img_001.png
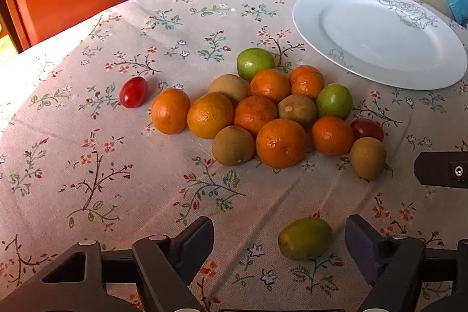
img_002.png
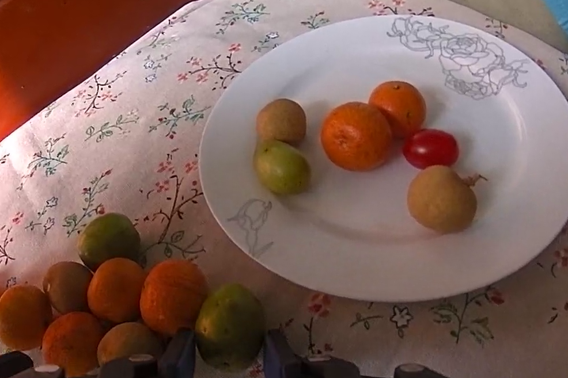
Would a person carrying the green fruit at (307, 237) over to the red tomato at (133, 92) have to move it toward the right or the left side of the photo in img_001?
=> Left
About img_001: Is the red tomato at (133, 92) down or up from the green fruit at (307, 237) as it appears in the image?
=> Up
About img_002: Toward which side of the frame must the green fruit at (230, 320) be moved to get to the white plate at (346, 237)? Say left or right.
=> Right
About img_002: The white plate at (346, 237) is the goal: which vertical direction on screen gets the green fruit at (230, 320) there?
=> Up
